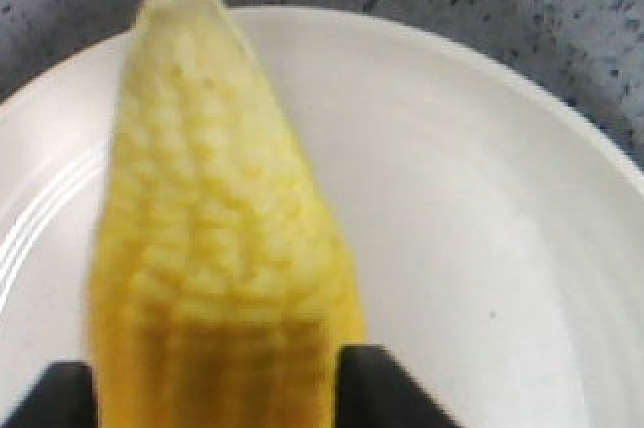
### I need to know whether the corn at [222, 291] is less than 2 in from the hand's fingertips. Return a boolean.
True

